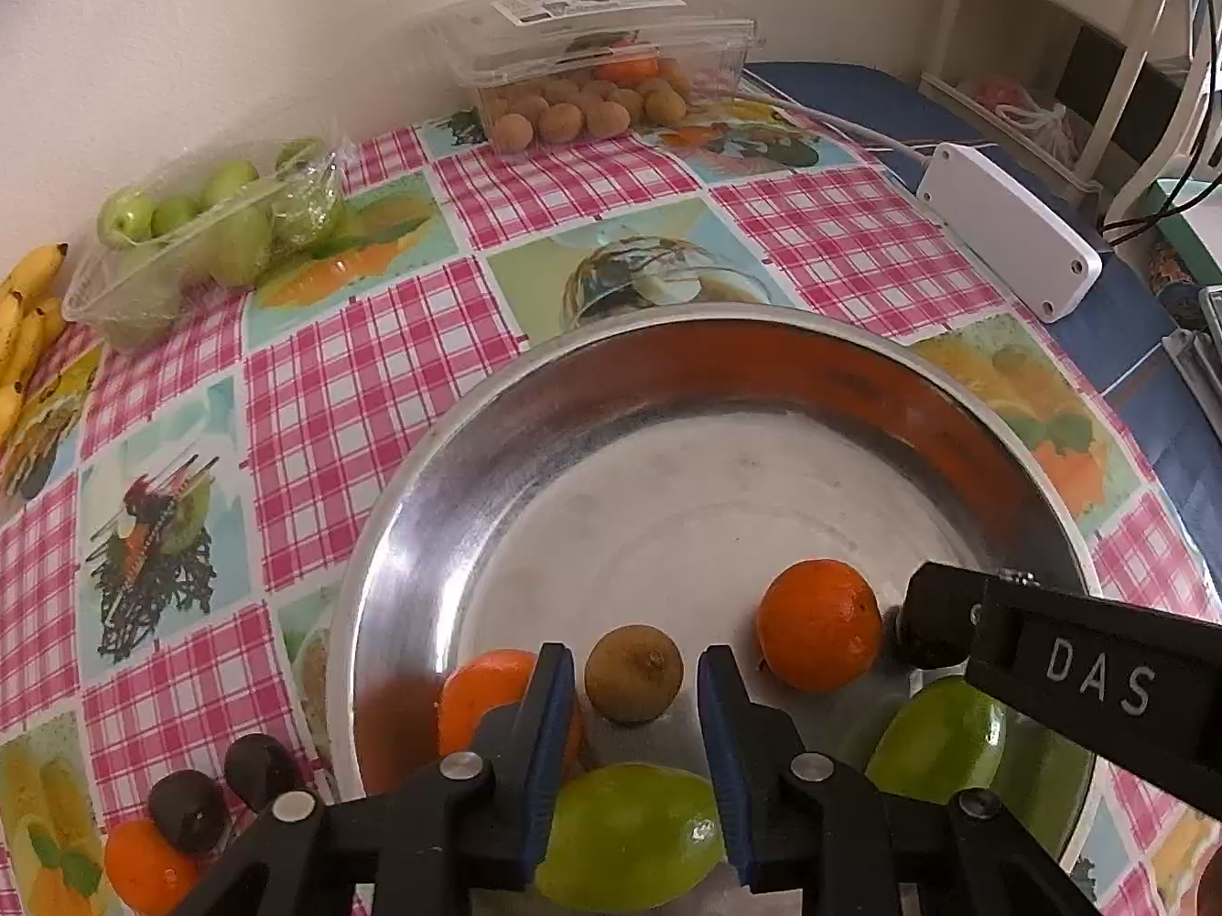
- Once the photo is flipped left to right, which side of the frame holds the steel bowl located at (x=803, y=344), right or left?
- Left
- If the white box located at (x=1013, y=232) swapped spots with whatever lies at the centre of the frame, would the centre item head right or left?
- Right
